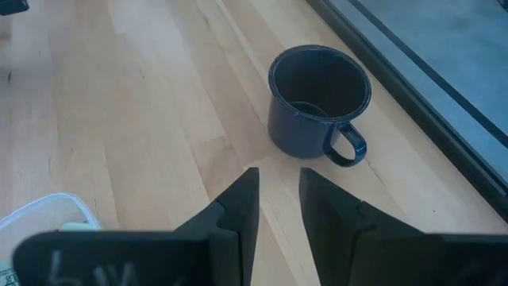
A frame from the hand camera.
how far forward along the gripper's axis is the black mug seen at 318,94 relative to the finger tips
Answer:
228 millimetres.
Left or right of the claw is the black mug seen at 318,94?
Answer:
Right.
